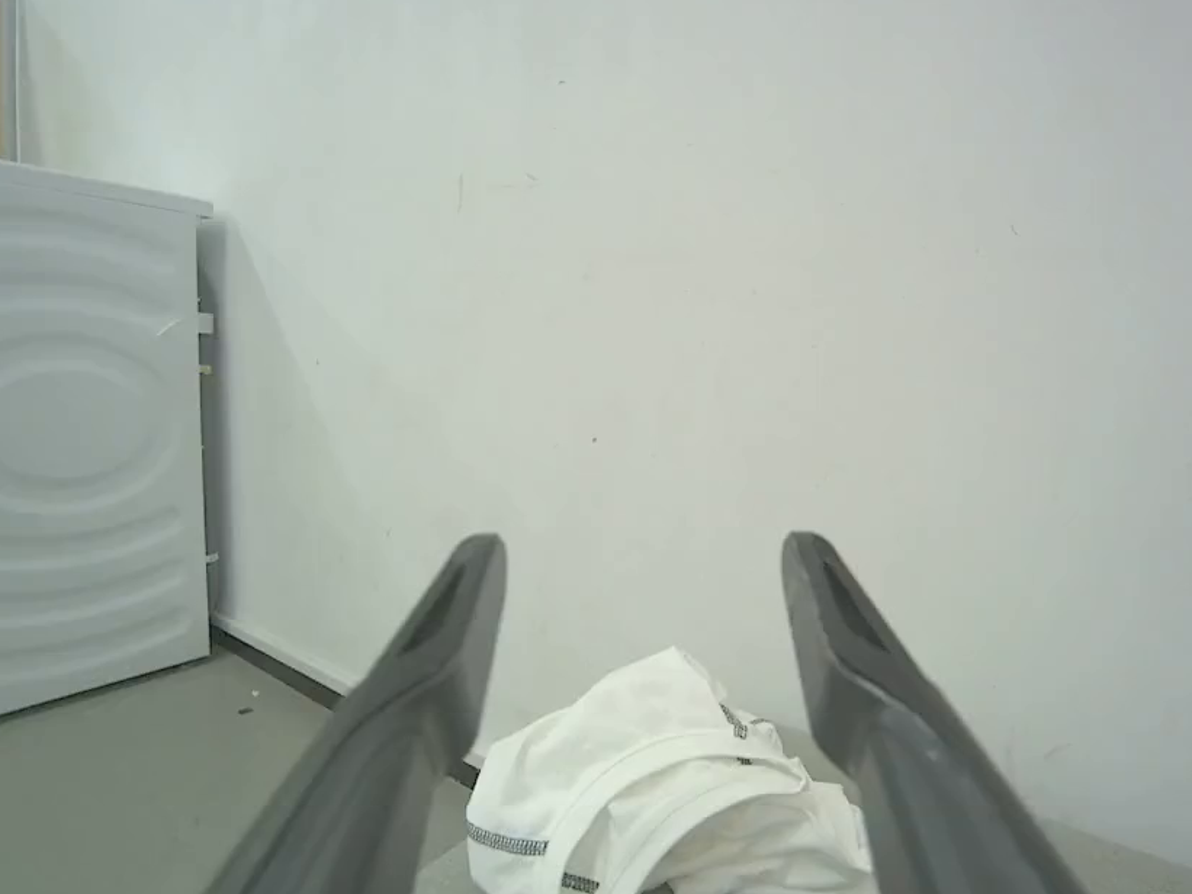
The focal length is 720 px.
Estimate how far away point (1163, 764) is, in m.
0.593
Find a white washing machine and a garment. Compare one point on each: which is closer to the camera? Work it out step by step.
White washing machine: pixel (6, 441), depth ~ 109.0 cm
Garment: pixel (658, 803), depth ~ 38.0 cm
Compare the depths: 38.0 < 109.0
Closer to the camera: garment
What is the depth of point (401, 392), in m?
1.100
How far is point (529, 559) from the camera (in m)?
0.979
